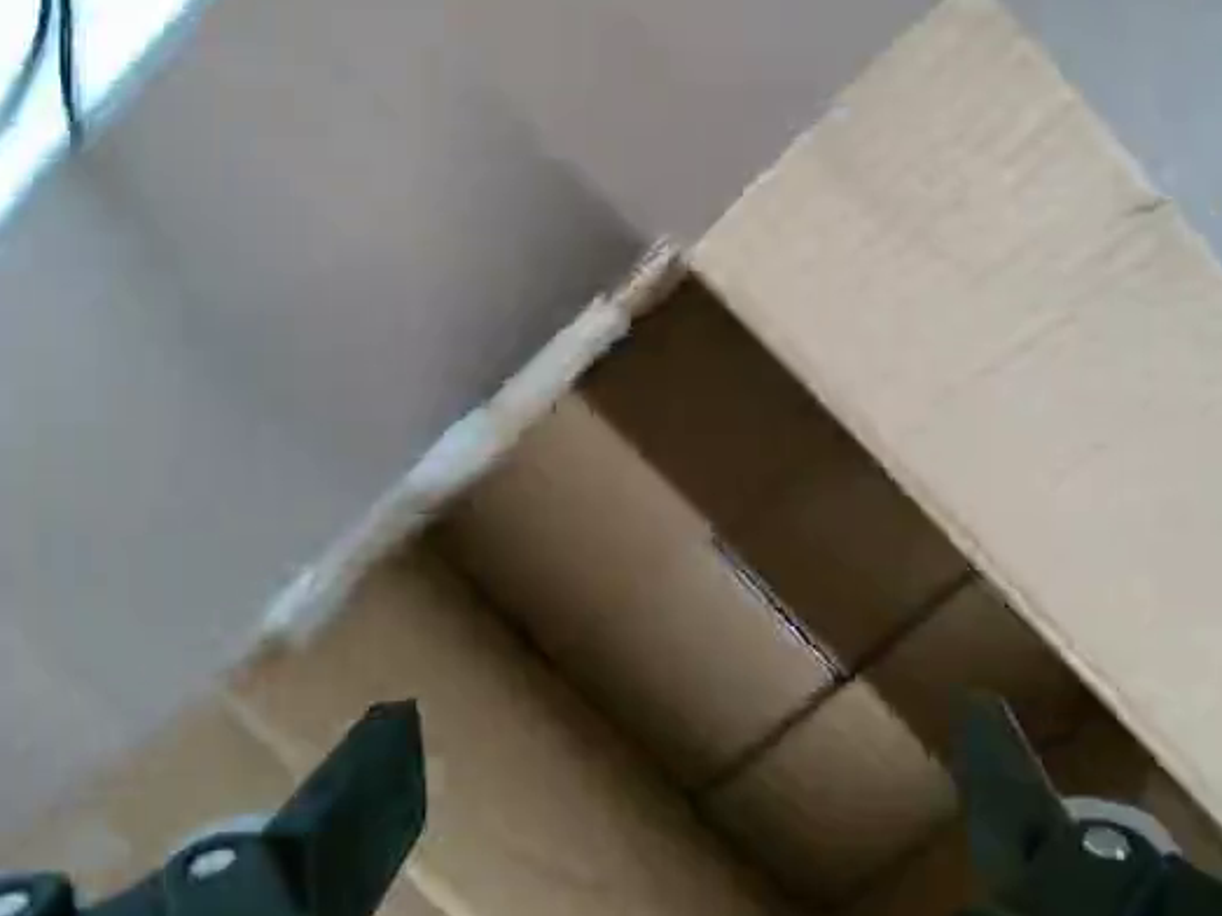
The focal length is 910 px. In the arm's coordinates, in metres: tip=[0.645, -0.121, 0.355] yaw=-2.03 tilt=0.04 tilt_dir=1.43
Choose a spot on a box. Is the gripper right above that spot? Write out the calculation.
Box: at (947, 428)
Where the gripper would land: (755, 407)
Error right in the picture ≈ 0.067 m
Error up in the picture ≈ 0.024 m (measured in the arm's xy plane; from this camera angle, the point appears below the landing spot)
Picture right, in the arm's axes = (cos(yaw), sin(yaw)) = (cos(-2.03), sin(-2.03)) = (-0.443, -0.896)
Picture up, in the arm's axes = (-sin(yaw), cos(yaw)) = (0.896, -0.443)
Move = error right × picture right + error up × picture up = 0.067 × (-0.443, -0.896) + 0.024 × (0.896, -0.443) = (-0.008, -0.071) m
Goal = tip + move = (0.645, -0.121) + (-0.008, -0.071) = (0.637, -0.192) m
Distance to move = √((-0.008)² + (-0.071)²) = 0.071 m
Lined up (within 0.02 m)? 0.071 ≥ 0.02, so no
